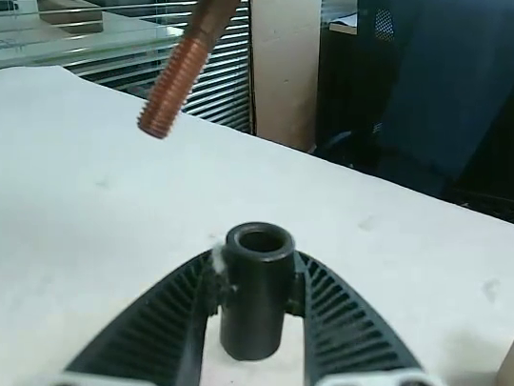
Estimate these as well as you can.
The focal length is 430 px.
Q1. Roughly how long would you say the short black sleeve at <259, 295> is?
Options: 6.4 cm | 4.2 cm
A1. 4.2 cm

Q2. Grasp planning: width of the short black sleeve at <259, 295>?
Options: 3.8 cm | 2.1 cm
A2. 2.1 cm

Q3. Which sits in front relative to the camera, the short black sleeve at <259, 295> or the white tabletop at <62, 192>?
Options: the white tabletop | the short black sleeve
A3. the short black sleeve

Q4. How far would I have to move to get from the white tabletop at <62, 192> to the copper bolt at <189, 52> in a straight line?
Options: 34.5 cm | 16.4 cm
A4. 34.5 cm

